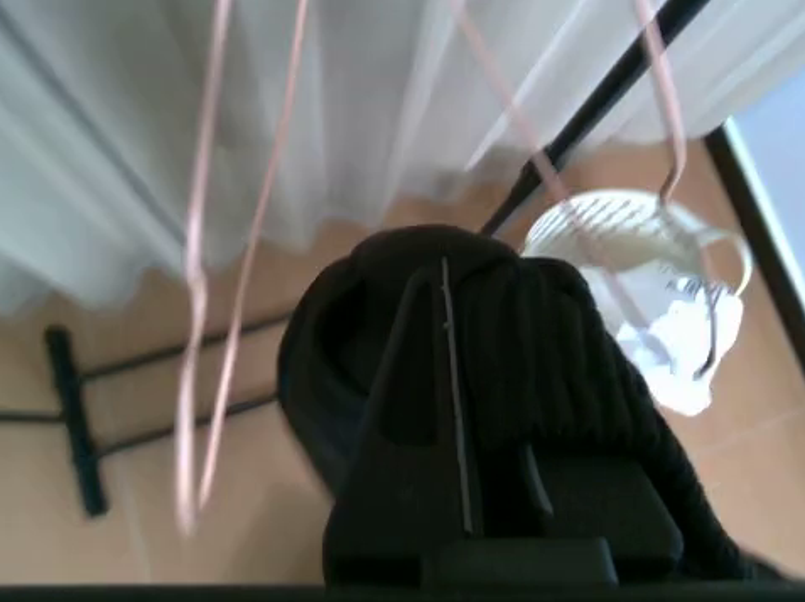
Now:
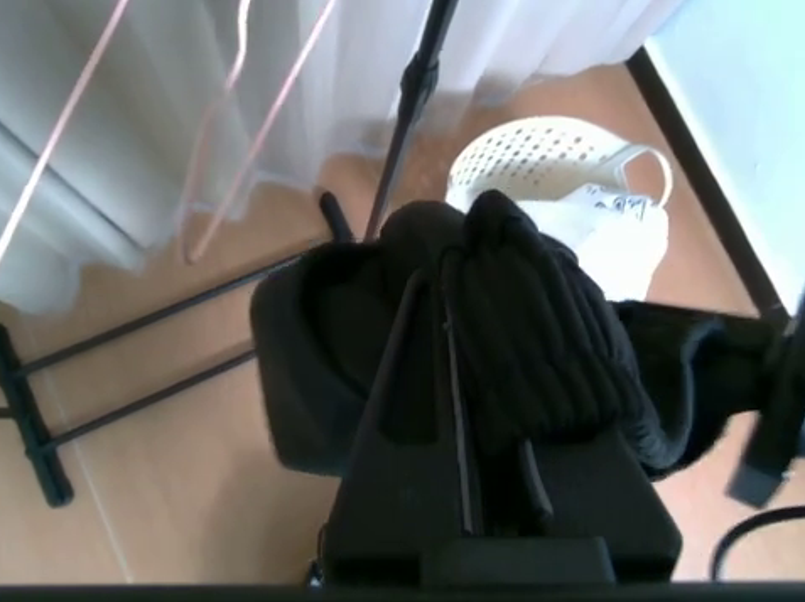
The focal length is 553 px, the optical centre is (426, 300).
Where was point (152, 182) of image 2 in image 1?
[231, 213]
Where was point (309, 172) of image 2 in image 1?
[378, 211]
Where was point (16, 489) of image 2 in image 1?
[55, 496]
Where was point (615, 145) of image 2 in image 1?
[692, 226]
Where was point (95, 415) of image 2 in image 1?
[140, 431]
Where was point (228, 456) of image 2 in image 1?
[264, 489]
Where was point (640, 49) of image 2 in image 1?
[719, 128]
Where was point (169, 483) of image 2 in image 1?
[203, 509]
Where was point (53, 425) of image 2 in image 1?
[100, 437]
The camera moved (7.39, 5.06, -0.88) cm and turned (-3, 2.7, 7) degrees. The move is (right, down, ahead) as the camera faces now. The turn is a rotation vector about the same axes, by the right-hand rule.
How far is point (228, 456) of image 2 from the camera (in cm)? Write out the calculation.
Same point in image 1: (264, 489)
Lens distortion: small
With the camera's turn undone = (264, 489) rotated by (3, -2.7, -7) degrees = (261, 479)
Disparity in x = 261 - 228 = 33 px
Pixels from centre = 261 - 426 = -165 px
Depth = (focal length * move right - pixels from centre * move ahead) / disparity = (553 * 7.39 - (-165) * (-0.88)) / 33 = (4086.67 - 145.2) / 33 = 3941.47 / 33 = 119.4 cm
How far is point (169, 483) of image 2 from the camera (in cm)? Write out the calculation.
Same point in image 1: (203, 509)
Lens distortion: small
With the camera's turn undone = (203, 509) rotated by (3, -2.7, -7) degrees = (203, 507)
Disparity in x = 203 - 169 = 34 px
Pixels from centre = 203 - 426 = -223 px
Depth = (focal length * move right - pixels from centre * move ahead) / disparity = (553 * 7.39 - (-223) * (-0.88)) / 34 = (4086.67 - 196.24) / 34 = 3890.43 / 34 = 114.4 cm
